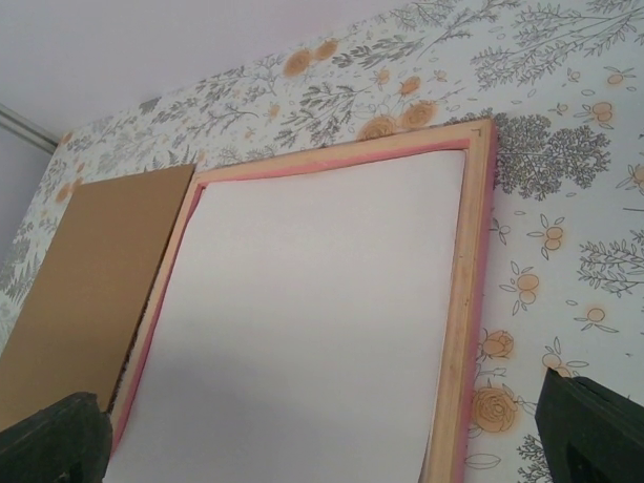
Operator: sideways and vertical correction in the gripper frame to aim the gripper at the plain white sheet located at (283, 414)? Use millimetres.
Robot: left 31 mm, down 192 mm
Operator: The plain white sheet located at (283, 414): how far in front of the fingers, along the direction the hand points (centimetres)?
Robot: 19.4 cm
